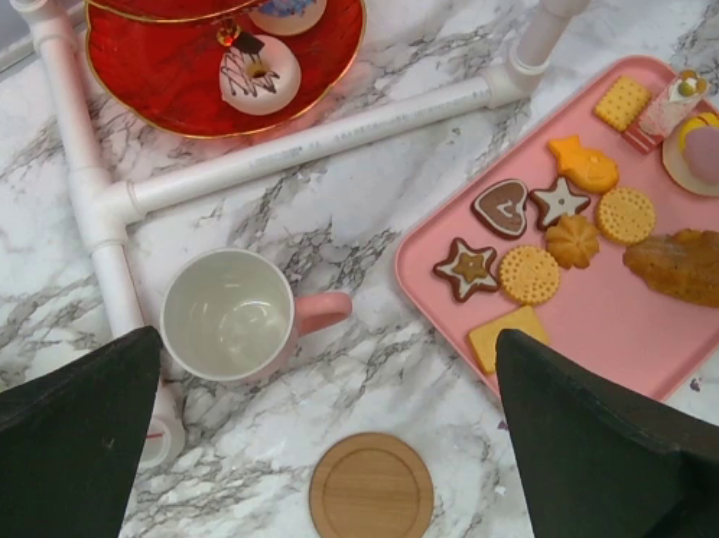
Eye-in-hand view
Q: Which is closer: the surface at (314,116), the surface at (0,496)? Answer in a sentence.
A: I'd say the surface at (0,496).
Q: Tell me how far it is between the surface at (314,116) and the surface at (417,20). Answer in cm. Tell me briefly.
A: Estimated: 13.4 centimetres.
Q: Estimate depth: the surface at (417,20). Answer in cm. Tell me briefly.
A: Approximately 51.4 centimetres.
